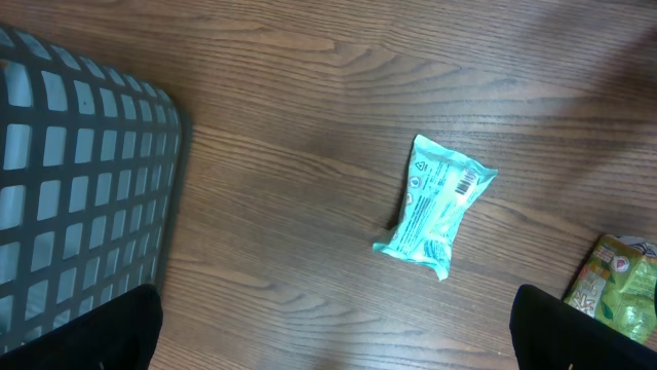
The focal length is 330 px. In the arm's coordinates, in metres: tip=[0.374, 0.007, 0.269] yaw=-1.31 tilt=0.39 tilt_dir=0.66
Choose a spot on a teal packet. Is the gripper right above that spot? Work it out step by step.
Teal packet: pixel (450, 179)
Spot straight below the gripper: (369, 193)
Gap right in the image ≈ 0.081 m
Gap up in the image ≈ 0.019 m
Image right, in the arm's axes = (cos(yaw), sin(yaw)) = (cos(-1.31), sin(-1.31)) = (0.258, -0.966)
Image up, in the arm's axes = (-sin(yaw), cos(yaw)) = (0.966, 0.258)
Move = gap right × image right + gap up × image up = 0.081 × (0.258, -0.966) + 0.019 × (0.966, 0.258) = (0.039, -0.073) m
New position = tip + move = (0.374, 0.007) + (0.039, -0.073) = (0.413, -0.066) m
Distance to move = √(0.039² + (-0.073)²) = 0.083 m
Lined up (within 0.02 m)? 0.083 ≥ 0.02, so no
